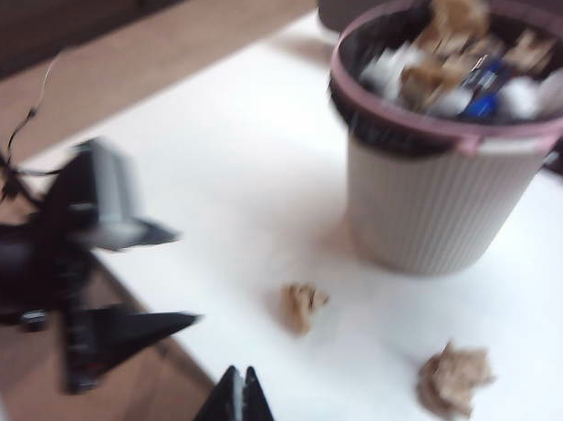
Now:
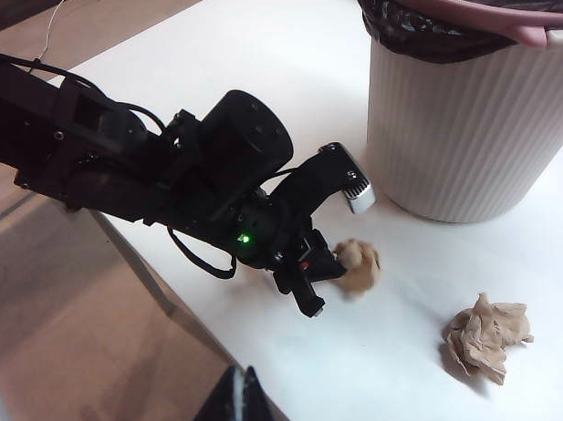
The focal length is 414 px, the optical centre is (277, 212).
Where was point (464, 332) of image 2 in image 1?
[436, 374]
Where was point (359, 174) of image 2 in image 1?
moved
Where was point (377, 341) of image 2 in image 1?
[364, 384]
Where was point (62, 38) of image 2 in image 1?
[58, 91]
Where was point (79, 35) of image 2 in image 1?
[74, 87]
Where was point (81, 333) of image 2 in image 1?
hidden
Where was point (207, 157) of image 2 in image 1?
moved
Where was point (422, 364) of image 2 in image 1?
[403, 403]
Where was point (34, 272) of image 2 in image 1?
hidden
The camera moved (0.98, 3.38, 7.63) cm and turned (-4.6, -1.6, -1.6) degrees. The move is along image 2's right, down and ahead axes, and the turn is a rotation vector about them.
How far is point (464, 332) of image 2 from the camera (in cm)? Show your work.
In image 1: (436, 374)
Lens distortion: small
With the camera's turn undone = (436, 374) rotated by (4.6, 1.6, 1.6) degrees = (441, 343)
Disparity in x = 441 - 464 = -23 px
Pixels from centre = 441 - 277 = 164 px
Depth = (focal length * move right - pixels from centre * move ahead) / disparity = (414 * 0.98 - 164 * 7.63) / (-23) = (405.72 - 1251.32) / (-23) = -845.6 / (-23) = 36.8 cm
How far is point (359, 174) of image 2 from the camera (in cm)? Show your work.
In image 1: it moved, so can't triangulate
Depth: about 33.1 cm
